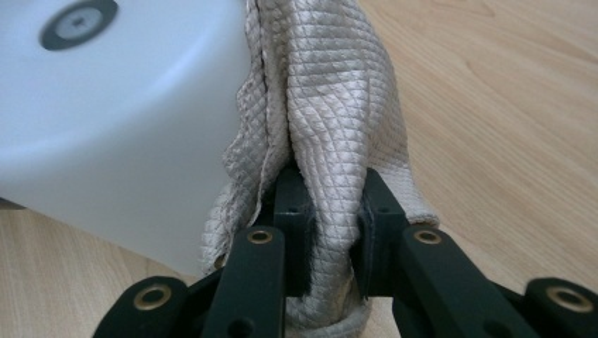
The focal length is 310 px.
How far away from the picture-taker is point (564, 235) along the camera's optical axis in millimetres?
143

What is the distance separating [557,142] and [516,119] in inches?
0.92

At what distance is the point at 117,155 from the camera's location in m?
0.066

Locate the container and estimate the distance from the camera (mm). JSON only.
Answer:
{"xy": [120, 104], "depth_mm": 62}

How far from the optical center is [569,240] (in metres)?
0.142

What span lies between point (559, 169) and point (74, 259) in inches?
10.60

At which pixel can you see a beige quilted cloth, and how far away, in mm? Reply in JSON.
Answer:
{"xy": [332, 104], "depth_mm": 78}

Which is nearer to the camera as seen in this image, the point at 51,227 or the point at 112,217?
the point at 112,217

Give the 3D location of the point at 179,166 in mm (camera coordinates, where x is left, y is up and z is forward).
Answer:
(31, 0, 80)

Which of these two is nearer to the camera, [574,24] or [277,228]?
[277,228]

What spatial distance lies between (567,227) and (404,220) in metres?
0.127

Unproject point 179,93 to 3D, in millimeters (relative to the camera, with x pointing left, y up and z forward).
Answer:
(26, 16, 66)

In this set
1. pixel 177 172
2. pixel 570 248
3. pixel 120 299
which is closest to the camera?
pixel 120 299

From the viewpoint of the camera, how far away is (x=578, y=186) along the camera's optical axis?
0.153 meters

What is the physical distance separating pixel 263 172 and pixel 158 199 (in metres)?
0.030

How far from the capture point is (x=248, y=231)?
2.80 inches

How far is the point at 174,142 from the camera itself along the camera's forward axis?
73 mm

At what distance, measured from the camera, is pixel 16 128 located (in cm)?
6.2

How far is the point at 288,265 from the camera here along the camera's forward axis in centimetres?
7.6
